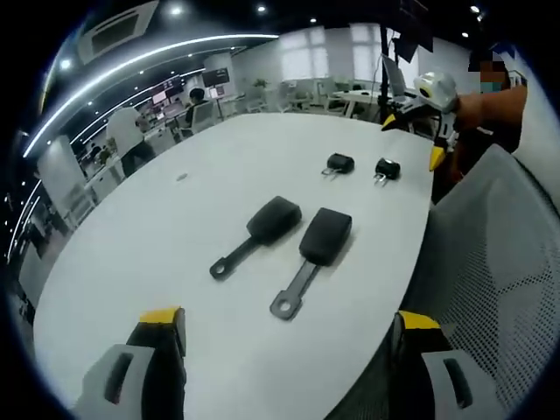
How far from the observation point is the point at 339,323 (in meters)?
0.17

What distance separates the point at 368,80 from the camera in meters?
2.55

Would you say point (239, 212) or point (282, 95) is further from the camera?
point (282, 95)

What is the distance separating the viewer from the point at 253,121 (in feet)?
2.54

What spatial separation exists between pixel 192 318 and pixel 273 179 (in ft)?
0.96

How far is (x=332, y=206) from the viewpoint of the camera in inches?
11.77

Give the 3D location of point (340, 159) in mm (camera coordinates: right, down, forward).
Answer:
(112, -132, 367)

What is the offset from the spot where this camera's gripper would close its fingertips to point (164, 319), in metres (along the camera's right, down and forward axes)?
(-0.068, -0.007, -0.044)

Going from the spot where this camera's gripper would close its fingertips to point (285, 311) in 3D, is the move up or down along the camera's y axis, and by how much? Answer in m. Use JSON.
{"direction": "down", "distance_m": 0.039}

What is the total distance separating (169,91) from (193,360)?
4.96 meters

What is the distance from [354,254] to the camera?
232mm

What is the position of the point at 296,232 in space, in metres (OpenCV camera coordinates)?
(0.012, 0.015, 0.269)

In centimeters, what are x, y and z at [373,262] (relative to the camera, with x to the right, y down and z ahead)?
(11.0, 5.3, 21.8)

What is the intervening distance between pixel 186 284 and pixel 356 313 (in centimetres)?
21.9

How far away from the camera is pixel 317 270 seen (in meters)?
0.22

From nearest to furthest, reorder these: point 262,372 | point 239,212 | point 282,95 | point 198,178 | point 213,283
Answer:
point 262,372 → point 213,283 → point 239,212 → point 198,178 → point 282,95

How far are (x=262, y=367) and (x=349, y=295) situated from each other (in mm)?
125

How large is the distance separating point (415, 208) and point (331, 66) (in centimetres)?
388.9

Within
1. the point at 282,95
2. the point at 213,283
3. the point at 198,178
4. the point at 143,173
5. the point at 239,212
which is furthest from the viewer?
the point at 282,95

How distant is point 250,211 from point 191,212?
0.13 m

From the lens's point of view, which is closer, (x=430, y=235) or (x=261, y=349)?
(x=261, y=349)

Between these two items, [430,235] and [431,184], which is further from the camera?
[431,184]

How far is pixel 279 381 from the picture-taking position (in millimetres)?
133

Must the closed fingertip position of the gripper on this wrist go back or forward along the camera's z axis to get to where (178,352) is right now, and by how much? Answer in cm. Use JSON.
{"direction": "back", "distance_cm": 5.7}

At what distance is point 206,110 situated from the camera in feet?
6.29

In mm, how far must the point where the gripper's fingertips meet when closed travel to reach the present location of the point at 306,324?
81

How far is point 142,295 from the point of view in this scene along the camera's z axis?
0.20m
